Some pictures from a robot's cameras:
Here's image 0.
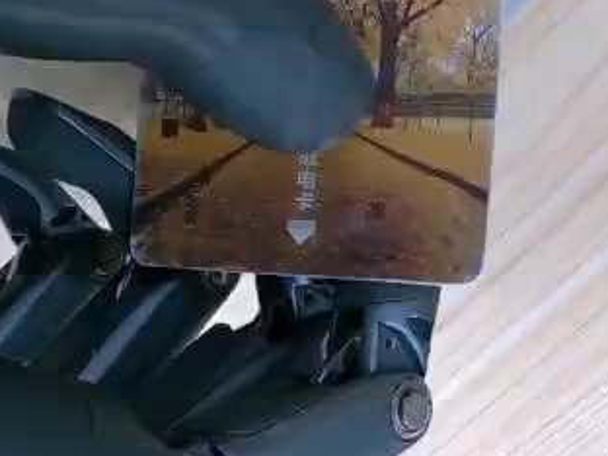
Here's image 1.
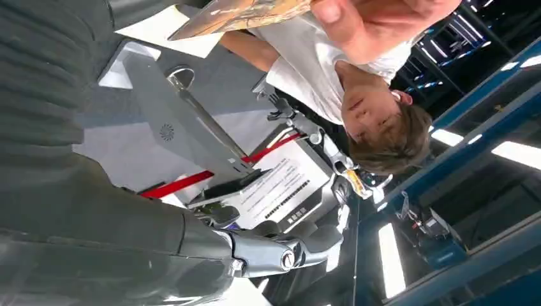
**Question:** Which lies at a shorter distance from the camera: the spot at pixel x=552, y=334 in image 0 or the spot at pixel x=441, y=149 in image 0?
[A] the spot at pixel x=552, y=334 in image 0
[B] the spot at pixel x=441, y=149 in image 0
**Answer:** [B] the spot at pixel x=441, y=149 in image 0

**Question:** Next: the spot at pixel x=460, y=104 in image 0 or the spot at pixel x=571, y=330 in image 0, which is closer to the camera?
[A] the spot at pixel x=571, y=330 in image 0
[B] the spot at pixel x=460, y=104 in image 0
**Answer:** [B] the spot at pixel x=460, y=104 in image 0

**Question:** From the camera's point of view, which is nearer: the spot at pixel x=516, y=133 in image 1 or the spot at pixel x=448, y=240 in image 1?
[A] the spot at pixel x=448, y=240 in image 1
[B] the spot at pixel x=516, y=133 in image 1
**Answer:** [A] the spot at pixel x=448, y=240 in image 1

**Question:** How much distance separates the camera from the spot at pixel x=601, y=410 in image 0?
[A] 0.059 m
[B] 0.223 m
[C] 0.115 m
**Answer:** [B] 0.223 m

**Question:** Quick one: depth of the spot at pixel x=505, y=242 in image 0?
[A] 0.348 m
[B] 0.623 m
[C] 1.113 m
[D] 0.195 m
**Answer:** [D] 0.195 m

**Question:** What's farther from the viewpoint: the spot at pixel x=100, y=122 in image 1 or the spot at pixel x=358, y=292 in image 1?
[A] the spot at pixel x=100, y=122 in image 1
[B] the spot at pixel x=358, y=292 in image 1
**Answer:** [B] the spot at pixel x=358, y=292 in image 1

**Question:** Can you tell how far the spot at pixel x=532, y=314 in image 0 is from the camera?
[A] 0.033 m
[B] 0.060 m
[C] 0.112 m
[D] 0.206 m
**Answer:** [D] 0.206 m

